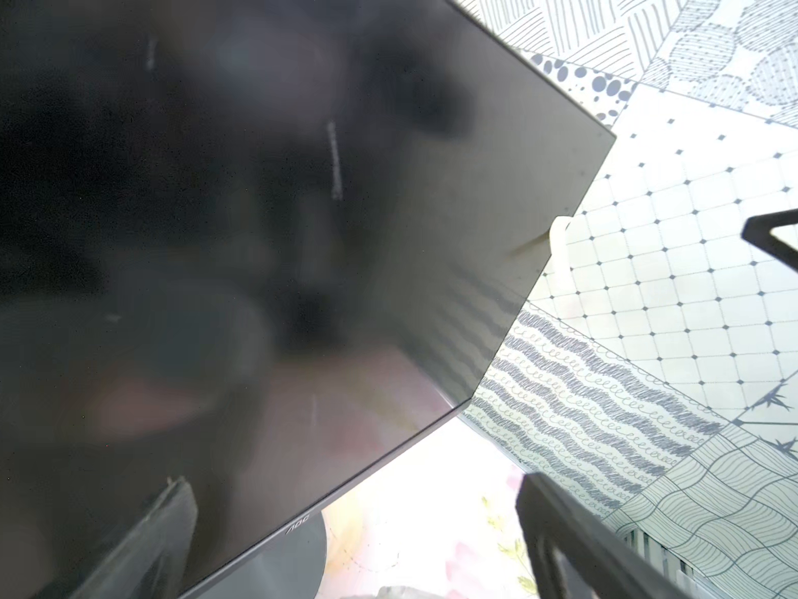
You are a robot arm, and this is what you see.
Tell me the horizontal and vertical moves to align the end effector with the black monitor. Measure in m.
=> 0.049 left, then 0.059 up
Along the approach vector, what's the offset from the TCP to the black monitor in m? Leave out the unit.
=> 0.056
